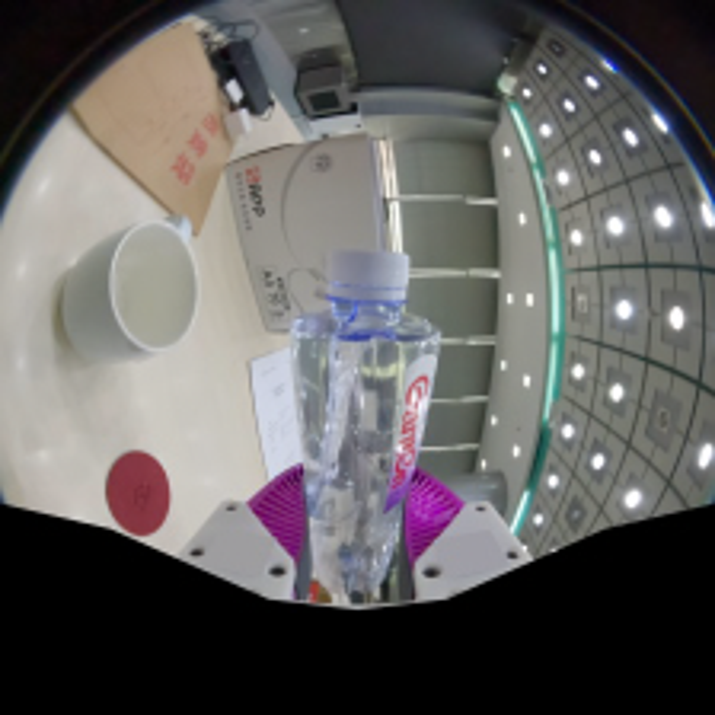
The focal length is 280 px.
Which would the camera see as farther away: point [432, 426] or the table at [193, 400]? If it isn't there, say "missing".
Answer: point [432, 426]
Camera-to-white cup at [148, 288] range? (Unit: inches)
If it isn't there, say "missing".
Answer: 6.3
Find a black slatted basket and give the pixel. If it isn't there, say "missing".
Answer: missing
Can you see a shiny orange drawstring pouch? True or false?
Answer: False.
